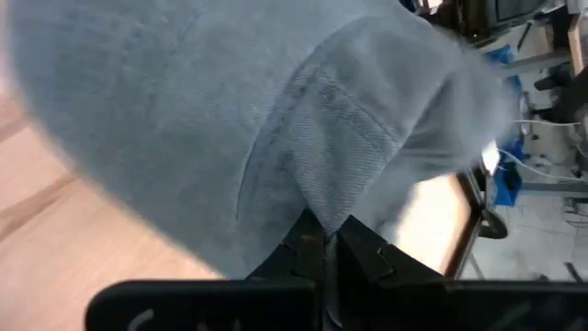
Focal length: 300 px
Measured from the camera, the surface at (358,171) is 4 in away.
Measured from the camera, the surface at (540,261) is 136 in away.
Measured from the camera, the surface at (91,247) is 8 in away.
Measured from the camera, the surface at (161,255) is 10 in away.
Measured from the camera, the surface at (276,107) is 4 in away.
Measured from the camera, the surface at (383,52) is 4 in away.
The estimated distance from the surface at (148,302) to the surface at (161,255) is 9 in.
The vector from the surface at (383,52) to the surface at (540,261) has a length of 179 in.
